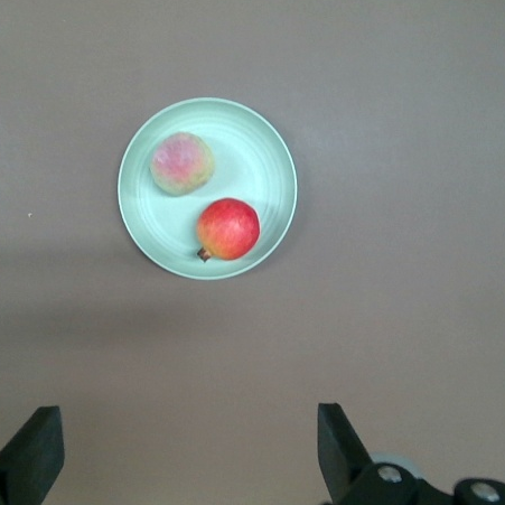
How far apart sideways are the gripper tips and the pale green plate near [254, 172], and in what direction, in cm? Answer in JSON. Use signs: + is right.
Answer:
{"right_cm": 6.1}
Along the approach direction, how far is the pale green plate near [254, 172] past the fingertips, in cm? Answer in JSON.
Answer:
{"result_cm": 41.4}
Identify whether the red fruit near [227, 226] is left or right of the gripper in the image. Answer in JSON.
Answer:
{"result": "right"}
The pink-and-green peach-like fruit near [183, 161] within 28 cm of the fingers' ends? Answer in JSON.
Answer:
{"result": false}
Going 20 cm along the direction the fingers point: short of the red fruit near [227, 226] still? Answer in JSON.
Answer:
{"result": true}
